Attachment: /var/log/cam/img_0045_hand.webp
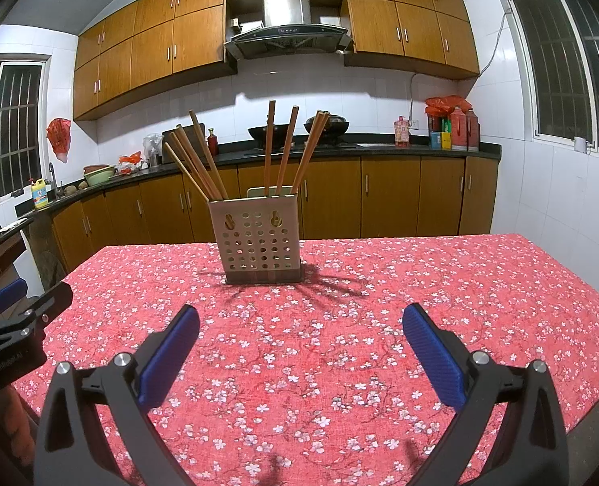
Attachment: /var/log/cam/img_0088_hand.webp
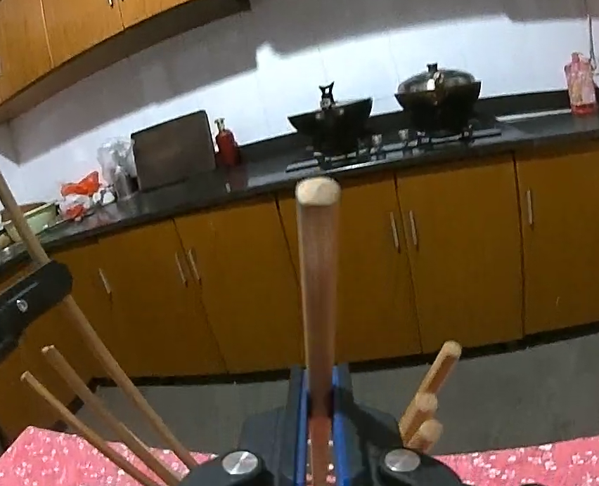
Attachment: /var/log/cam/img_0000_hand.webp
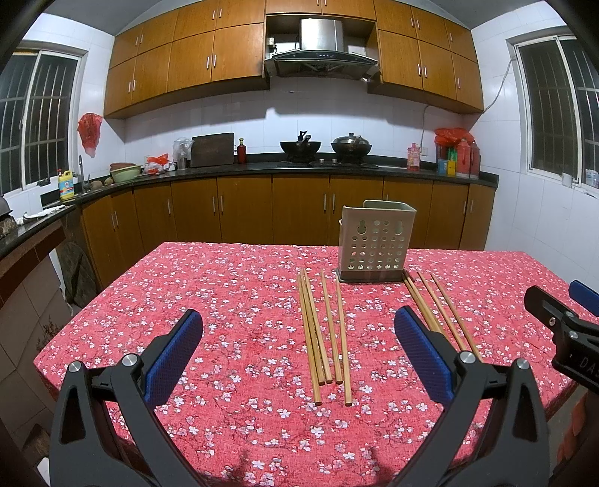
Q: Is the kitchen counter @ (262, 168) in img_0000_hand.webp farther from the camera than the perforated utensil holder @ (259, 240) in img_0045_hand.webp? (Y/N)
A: Y.
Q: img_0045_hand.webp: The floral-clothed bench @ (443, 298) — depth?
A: 315 millimetres.
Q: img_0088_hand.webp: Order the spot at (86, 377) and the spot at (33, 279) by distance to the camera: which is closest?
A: The spot at (33, 279).
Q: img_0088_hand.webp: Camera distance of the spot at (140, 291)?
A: 1588 millimetres.
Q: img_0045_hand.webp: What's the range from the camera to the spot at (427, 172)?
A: 1435 millimetres.
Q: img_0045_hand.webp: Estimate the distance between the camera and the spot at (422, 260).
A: 429 millimetres.
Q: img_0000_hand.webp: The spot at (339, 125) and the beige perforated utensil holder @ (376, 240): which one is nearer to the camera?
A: The beige perforated utensil holder @ (376, 240).
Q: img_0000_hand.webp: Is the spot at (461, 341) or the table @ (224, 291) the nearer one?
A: The spot at (461, 341).
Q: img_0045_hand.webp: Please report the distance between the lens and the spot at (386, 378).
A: 213 millimetres.
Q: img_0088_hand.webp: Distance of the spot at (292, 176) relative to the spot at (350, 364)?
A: 716 millimetres.
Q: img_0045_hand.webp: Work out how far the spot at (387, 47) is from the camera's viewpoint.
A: 1264 millimetres.
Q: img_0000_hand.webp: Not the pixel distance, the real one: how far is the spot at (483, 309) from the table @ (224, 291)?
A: 471 millimetres.
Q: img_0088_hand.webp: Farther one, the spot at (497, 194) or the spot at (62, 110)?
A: The spot at (62, 110).
